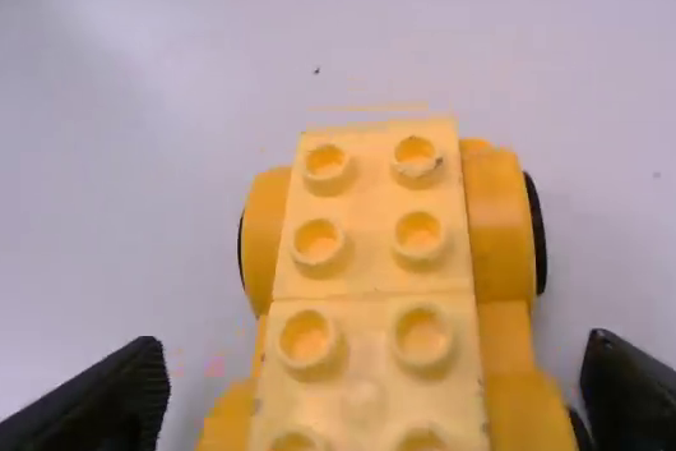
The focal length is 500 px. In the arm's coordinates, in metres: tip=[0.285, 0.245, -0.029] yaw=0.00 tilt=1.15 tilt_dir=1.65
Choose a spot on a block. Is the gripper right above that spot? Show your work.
Block: pixel (371, 383)
Going straight down, the gripper lands at: (372, 362)
Error right in the picture ≈ 0.005 m
Error up in the picture ≈ -0.013 m
Picture right, in the arm's axes = (cos(yaw), sin(yaw)) = (cos(0.00), sin(0.00)) = (1.000, 0.000)
Picture up, in the arm's axes = (-sin(yaw), cos(yaw)) = (0.000, 1.000)
Move = error right × picture right + error up × picture up = 0.005 × (1.000, 0.000) + (-0.013) × (0.000, 1.000) = (0.005, -0.013) m
New position = tip + move = (0.285, 0.245) + (0.005, -0.013) = (0.290, 0.232) m
Distance to move = √(0.005² + (-0.013)²) = 0.014 m
Lined up (within 0.02 m)? 0.014 < 0.02, so yes
